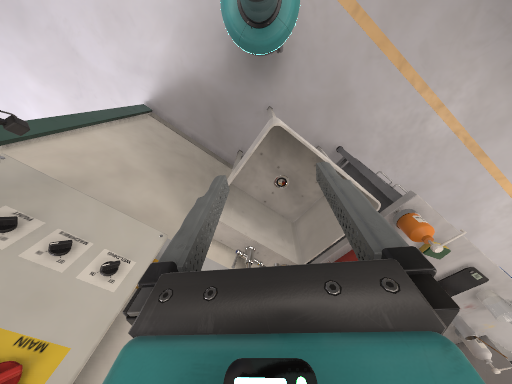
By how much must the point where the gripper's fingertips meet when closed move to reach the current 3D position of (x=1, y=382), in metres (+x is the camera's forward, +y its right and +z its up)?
(0.094, -0.380, -0.288)

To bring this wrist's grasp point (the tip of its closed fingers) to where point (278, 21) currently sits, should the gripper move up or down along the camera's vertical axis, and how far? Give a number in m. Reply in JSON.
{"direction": "up", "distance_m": 0.751}

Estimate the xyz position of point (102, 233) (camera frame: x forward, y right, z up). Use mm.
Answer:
(489, -414, -112)

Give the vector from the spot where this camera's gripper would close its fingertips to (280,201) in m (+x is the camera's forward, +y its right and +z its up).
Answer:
(0.944, 0.137, -0.072)

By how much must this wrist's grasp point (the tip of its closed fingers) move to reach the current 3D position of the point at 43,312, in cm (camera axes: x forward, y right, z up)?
(17.0, -40.9, -23.8)

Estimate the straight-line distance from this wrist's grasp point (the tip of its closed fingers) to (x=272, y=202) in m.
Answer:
0.958

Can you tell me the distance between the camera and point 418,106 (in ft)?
4.254

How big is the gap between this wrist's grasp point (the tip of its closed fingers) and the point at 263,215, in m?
0.895

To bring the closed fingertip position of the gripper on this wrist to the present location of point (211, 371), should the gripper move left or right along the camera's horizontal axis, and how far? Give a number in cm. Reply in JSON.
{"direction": "left", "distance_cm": 2.3}

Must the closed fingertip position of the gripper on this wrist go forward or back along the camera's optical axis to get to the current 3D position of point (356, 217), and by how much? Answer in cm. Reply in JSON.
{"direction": "back", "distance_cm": 7.6}

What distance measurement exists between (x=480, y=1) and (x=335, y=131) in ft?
3.169

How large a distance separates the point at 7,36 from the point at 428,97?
9.517 ft

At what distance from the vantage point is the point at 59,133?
784mm

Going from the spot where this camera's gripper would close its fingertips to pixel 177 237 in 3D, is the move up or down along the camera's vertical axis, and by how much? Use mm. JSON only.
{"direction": "down", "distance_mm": 39}

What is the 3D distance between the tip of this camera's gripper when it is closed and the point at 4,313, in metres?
0.519

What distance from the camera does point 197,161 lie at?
1.301 metres

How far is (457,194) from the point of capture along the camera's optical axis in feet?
5.330

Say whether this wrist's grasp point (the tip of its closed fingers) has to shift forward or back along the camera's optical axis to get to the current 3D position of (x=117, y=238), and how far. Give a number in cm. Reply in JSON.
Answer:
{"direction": "forward", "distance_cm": 33.6}

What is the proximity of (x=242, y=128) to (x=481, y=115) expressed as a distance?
1.734 metres

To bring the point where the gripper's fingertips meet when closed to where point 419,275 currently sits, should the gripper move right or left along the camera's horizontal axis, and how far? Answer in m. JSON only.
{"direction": "right", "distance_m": 0.042}
